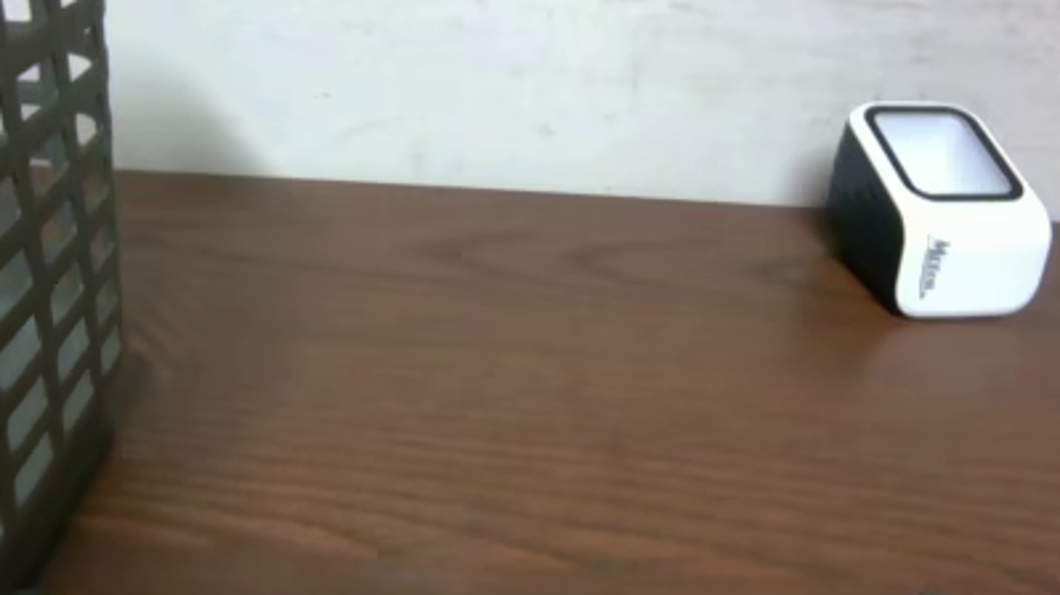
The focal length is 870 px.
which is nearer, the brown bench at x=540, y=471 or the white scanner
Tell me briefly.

The brown bench.

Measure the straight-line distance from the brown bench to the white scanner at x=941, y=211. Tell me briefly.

About 0.269 meters, straight-line.

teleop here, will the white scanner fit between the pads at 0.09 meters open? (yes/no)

No.

